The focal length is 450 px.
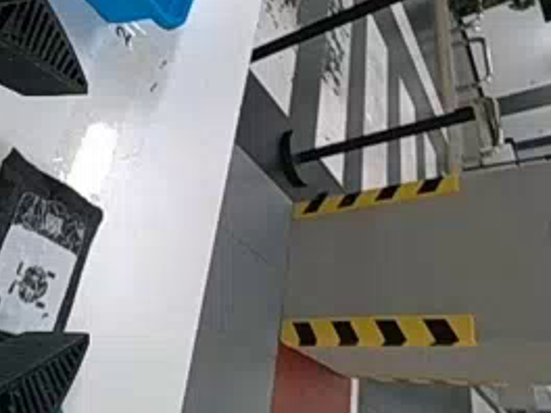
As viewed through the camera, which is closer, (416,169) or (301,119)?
(301,119)

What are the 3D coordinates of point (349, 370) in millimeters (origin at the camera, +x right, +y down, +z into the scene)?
(383, 856, 2378)

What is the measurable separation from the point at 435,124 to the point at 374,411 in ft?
6.116

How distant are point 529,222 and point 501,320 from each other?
393mm

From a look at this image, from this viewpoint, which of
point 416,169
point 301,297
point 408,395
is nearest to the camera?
point 301,297

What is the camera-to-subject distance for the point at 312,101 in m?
2.786

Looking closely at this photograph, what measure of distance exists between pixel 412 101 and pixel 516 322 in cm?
413.4

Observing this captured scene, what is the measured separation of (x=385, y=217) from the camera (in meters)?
2.053

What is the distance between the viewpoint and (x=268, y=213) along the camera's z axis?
6.994 feet

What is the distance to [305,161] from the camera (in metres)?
2.446

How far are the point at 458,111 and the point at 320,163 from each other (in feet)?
3.002

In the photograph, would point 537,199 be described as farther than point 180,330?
Yes

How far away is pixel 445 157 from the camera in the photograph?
684.1 centimetres

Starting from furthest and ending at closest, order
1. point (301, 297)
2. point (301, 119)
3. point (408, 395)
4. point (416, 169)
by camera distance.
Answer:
point (416, 169), point (408, 395), point (301, 119), point (301, 297)

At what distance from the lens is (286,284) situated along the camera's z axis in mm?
2126

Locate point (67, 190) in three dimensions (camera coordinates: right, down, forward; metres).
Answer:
(-0.157, -0.012, 0.334)

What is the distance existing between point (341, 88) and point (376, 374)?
6.411ft

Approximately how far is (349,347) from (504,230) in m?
0.767

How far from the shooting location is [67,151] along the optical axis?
13.87 inches

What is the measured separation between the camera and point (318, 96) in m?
2.884

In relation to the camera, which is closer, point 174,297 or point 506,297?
point 174,297

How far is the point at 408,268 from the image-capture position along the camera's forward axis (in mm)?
1878

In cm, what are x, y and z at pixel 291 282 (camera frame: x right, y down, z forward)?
(7.0, 35.6, 212.2)
